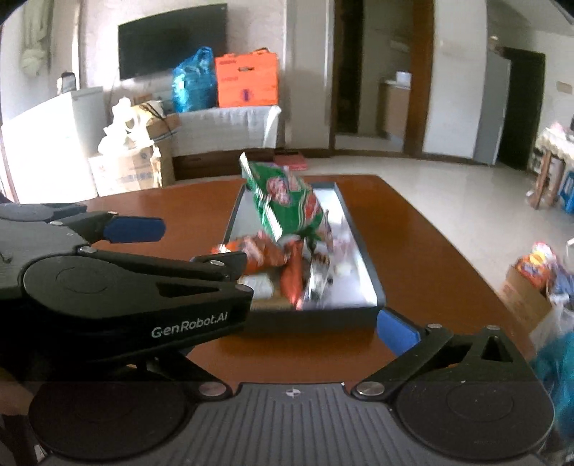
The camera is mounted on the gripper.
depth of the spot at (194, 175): 1.82m
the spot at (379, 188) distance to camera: 0.54m
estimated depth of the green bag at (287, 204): 0.29m
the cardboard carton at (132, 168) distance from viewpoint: 1.33m
